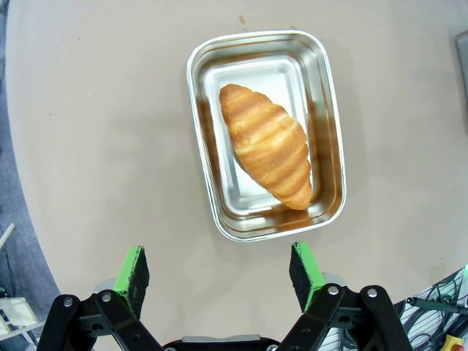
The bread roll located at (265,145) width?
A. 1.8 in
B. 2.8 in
B.
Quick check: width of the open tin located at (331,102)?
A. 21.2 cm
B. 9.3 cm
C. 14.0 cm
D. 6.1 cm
C.
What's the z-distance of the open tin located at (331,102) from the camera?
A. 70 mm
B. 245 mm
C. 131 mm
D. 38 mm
B.
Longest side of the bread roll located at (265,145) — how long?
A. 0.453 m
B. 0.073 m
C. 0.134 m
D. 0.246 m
C.
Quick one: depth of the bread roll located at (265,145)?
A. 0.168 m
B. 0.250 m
B.
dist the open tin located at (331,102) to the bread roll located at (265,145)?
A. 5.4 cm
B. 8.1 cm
B.
